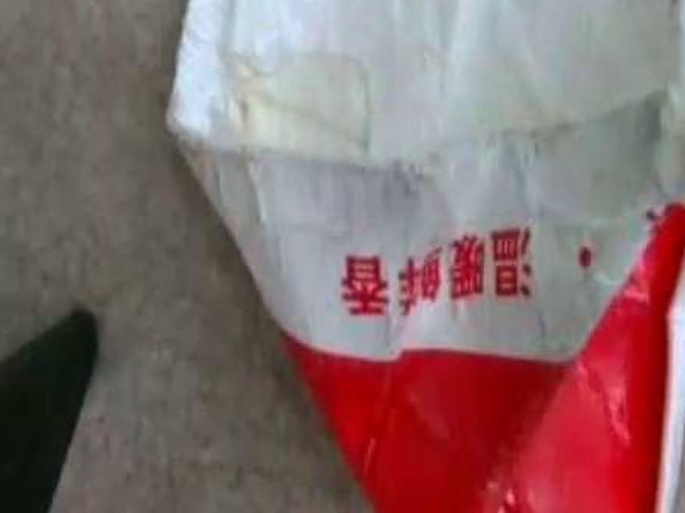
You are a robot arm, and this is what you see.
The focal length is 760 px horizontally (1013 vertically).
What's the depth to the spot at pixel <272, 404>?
Somewhere near 12.9 centimetres.
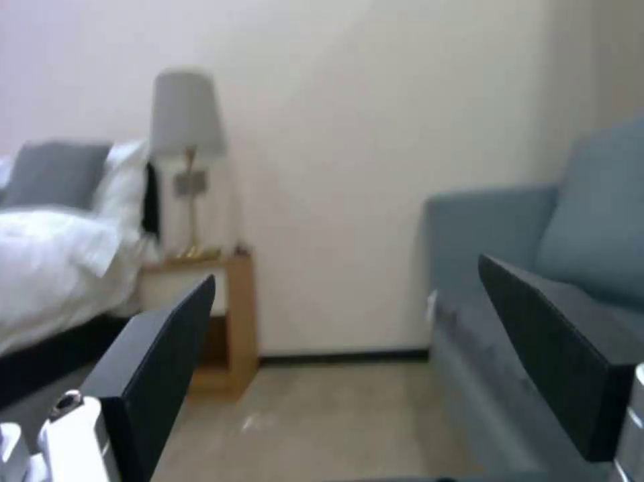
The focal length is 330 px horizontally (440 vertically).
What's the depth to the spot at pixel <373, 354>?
Somewhere near 156.9 centimetres.
